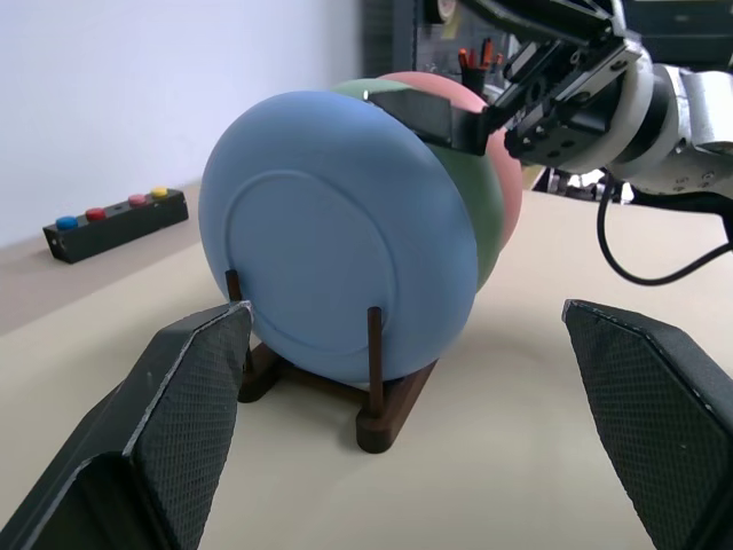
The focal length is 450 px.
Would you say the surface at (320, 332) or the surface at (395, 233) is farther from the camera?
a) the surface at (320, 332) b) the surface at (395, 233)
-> a)
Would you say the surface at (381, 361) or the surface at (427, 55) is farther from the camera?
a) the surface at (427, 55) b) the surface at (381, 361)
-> a)
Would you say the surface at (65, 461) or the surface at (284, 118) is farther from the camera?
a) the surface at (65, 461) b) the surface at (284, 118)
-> b)
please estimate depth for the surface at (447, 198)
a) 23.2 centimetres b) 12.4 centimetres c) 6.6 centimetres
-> a)
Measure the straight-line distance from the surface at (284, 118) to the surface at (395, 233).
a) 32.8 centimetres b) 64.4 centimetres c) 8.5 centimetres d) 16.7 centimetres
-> c)
